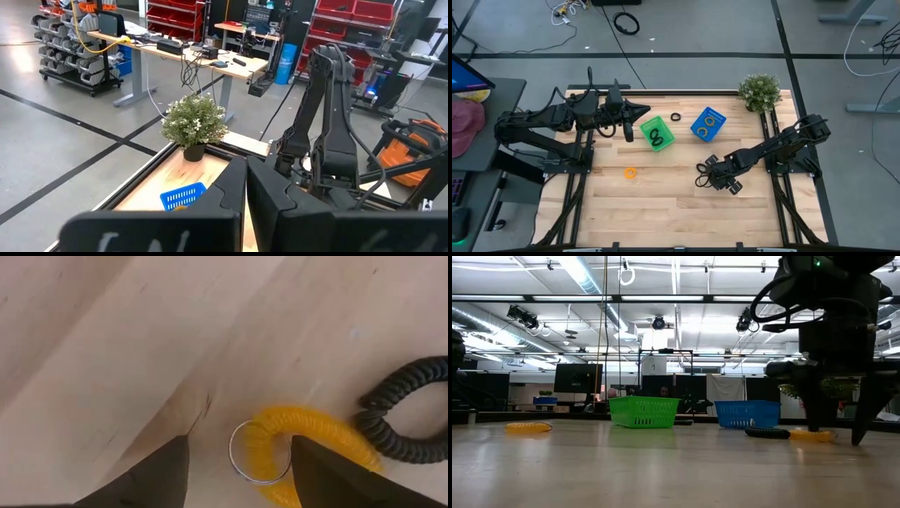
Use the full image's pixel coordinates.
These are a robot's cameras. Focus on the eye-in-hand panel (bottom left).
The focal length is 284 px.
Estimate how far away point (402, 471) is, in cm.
12.3
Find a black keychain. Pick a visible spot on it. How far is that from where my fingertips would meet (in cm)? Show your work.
Where the fingertips would meet: at (242, 447), depth ~ 10.9 cm
Black keychain: at (432, 418), depth ~ 12.0 cm
Ahead = object depth - fingertip depth = 12.0 - 10.9 = 1.1 cm
Right of the fingertips ~ 8.2 cm
Down from the fingertips ~ -1.0 cm
Total distance = sqrt(ahead**2 + right**2 + down**2) = sqrt(1.1**2 + 8.2**2 + (-1.0)**2) = 8.3 cm
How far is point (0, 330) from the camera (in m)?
0.099
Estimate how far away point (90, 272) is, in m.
0.100
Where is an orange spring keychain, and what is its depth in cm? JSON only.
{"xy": [319, 425], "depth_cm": 10.7}
